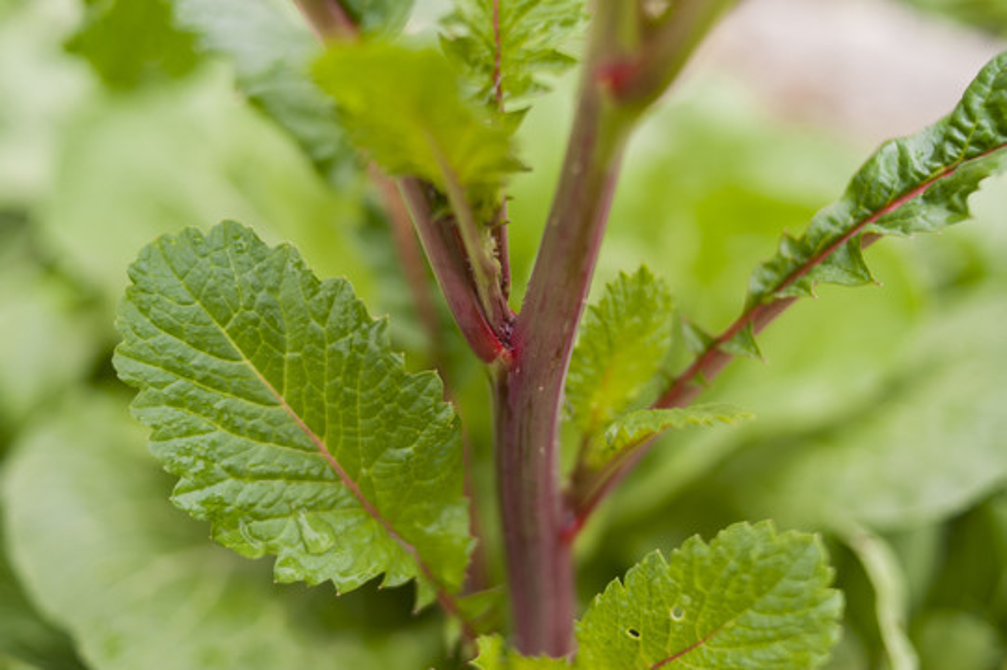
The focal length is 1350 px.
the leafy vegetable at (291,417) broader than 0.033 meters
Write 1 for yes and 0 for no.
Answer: 1
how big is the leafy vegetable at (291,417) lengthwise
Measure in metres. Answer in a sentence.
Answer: The actual length of the leafy vegetable at (291,417) is close to 0.085 meters.
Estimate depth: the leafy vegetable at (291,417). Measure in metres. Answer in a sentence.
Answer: The z-distance from the camera to the leafy vegetable at (291,417) is 0.256 meters.
